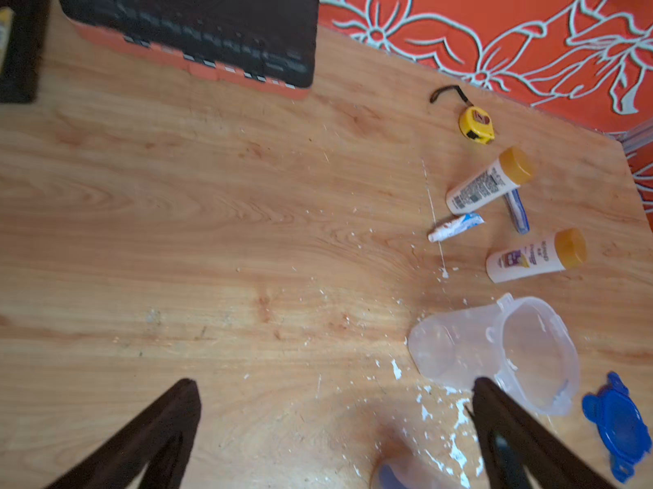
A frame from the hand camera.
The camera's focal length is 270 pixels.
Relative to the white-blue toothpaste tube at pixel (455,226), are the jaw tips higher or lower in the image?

Lower

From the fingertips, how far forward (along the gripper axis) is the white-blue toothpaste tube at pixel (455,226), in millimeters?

290 millimeters

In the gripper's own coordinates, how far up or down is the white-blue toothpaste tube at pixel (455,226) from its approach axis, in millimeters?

Down 75 millimeters

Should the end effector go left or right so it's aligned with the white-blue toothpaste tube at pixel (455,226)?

Right

